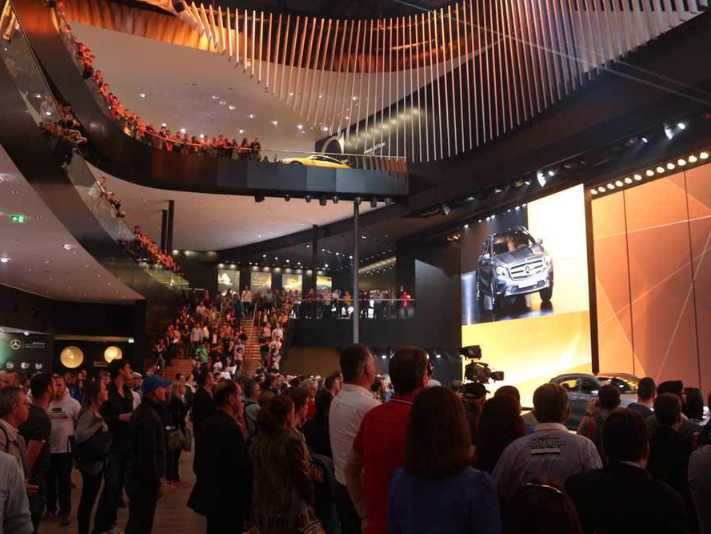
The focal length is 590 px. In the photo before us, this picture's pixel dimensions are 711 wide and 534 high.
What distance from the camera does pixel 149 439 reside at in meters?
4.30

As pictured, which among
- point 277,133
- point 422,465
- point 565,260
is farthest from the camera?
point 277,133

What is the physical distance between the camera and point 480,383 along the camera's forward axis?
421cm

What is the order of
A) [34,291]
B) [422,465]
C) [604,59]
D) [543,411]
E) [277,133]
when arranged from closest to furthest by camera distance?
[422,465] < [543,411] < [604,59] < [34,291] < [277,133]

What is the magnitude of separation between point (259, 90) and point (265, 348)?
867 centimetres

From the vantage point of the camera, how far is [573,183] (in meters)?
15.7

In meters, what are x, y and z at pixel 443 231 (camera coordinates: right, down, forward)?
(3.32, -1.33, 22.28)

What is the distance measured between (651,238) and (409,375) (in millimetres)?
12656

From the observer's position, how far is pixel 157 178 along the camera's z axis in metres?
18.5

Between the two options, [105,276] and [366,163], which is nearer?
[105,276]

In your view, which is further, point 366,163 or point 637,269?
point 366,163

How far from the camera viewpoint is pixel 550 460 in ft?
8.45

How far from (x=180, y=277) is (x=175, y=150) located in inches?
221

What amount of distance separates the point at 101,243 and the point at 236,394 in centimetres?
1040

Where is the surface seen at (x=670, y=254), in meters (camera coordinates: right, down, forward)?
(6.90, -0.26, 12.85)

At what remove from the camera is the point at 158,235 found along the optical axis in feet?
86.6

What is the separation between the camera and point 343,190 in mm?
19212

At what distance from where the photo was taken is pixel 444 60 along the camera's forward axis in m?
11.2

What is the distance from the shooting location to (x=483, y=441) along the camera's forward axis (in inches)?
114

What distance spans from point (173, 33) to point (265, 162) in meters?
4.65

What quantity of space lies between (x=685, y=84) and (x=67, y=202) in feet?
37.5

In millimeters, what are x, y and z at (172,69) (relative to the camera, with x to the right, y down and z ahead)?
(-5662, -6108, 18388)
